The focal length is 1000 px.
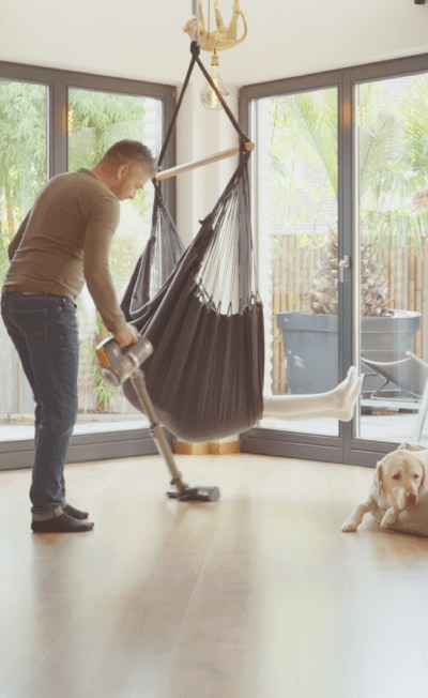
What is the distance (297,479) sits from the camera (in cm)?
438

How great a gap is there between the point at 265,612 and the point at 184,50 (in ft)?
10.7

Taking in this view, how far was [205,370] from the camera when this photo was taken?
3.57 meters

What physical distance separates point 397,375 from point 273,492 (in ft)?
3.33

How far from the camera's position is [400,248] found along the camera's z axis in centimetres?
466

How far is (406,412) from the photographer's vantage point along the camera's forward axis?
185 inches

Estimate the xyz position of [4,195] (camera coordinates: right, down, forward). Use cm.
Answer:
(-98, -72, 471)

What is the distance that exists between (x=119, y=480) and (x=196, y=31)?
1892 millimetres

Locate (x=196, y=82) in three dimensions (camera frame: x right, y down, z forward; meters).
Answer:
(-0.09, -1.32, 4.97)

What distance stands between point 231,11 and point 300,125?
634 mm

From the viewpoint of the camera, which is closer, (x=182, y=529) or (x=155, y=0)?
(x=182, y=529)

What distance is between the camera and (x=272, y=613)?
241 centimetres

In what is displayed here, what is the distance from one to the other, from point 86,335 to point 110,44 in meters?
1.40

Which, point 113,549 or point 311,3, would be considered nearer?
point 113,549

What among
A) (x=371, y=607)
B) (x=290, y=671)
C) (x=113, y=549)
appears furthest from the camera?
(x=113, y=549)

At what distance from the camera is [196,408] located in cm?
354

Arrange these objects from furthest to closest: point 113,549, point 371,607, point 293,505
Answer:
point 293,505
point 113,549
point 371,607

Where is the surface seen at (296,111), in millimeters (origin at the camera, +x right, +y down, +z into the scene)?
(410, -1170, 4938)

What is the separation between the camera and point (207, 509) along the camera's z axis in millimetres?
3729

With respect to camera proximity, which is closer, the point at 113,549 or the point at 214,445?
the point at 113,549

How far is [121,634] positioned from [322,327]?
9.38 feet

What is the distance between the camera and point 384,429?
4754 millimetres

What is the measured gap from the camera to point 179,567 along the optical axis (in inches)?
113
